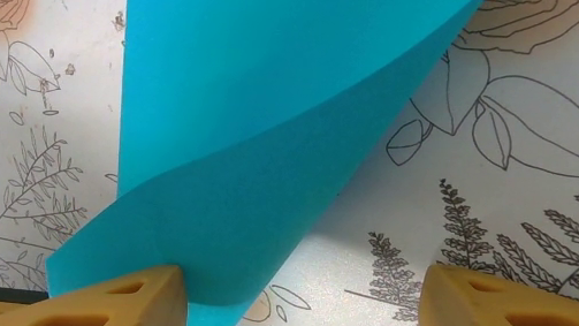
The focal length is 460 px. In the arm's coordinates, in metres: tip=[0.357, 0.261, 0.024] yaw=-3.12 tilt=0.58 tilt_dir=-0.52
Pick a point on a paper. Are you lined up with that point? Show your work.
Paper: pixel (258, 21)
Where the gripper would land: (330, 263)
Offset right in the picture ≈ -0.014 m
Offset up in the picture ≈ 0.053 m
Picture right, in the arm's axes = (cos(yaw), sin(yaw)) = (cos(-3.12), sin(-3.12)) = (-1.000, -0.022)
Picture up, in the arm's axes = (-sin(yaw), cos(yaw)) = (0.022, -1.000)
Move = offset right × picture right + offset up × picture up = -0.014 × (-1.000, -0.022) + 0.053 × (0.022, -1.000) = (0.015, -0.053) m
New position = tip + move = (0.357, 0.261) + (0.015, -0.053) = (0.372, 0.208) m
Distance to move = √(0.015² + (-0.053)²) = 0.055 m
Lined up (within 0.02 m)? 0.055 ≥ 0.02, so no
